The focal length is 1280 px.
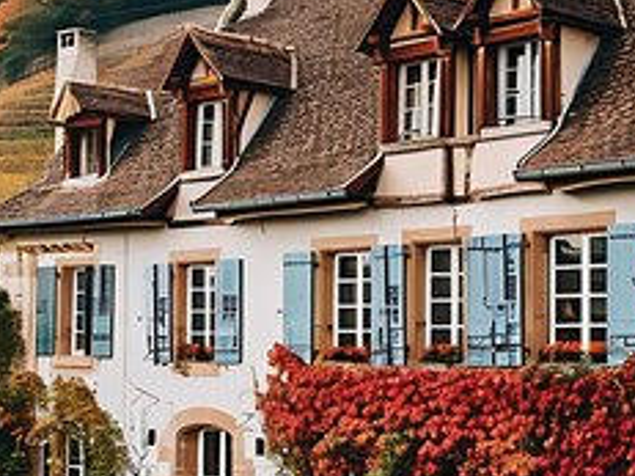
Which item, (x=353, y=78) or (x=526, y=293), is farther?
(x=353, y=78)

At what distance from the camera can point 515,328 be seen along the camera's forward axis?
13818 millimetres

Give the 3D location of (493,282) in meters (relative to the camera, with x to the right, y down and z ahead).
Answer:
(1.96, 0.49, 14.09)

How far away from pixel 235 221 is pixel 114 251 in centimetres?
282

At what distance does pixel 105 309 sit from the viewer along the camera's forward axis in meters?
19.5

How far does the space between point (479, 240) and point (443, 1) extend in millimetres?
2948

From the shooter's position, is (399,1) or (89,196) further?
(89,196)

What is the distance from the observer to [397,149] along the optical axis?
1537 cm

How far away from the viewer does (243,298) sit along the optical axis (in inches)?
680

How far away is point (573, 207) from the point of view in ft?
44.3

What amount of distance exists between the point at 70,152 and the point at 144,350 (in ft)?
13.4

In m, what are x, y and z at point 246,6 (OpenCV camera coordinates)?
(-1.16, -3.83, 21.72)

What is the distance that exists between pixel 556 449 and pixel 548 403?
49cm

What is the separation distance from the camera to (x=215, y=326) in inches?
697

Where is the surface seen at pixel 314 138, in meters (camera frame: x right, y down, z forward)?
(-0.02, -1.30, 17.05)

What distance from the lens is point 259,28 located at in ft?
67.1

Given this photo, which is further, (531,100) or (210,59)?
(210,59)

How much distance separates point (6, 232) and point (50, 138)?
32416 mm

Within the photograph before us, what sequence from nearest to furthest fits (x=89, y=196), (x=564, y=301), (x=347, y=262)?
(x=564, y=301) < (x=347, y=262) < (x=89, y=196)

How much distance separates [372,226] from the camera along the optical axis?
51.5ft

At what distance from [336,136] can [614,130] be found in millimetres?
4532

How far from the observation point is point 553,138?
13.8m

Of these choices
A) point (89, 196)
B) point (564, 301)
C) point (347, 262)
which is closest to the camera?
point (564, 301)
